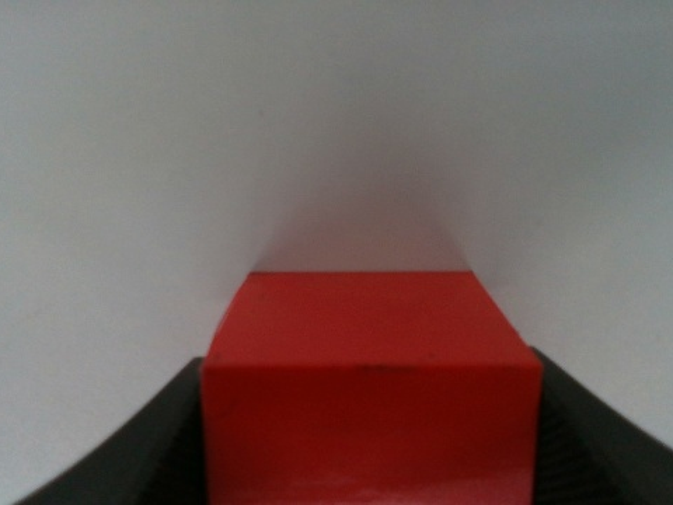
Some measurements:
proximity winner the spot at (x=389, y=220) vs the spot at (x=261, y=338) ... the spot at (x=261, y=338)
the spot at (x=132, y=185) distance to camera ... 137 mm
the spot at (x=261, y=338) distance from the spot at (x=132, y=185) ... 50 mm
straight-line distance the spot at (x=321, y=209) to the spot at (x=184, y=166) ... 31 mm
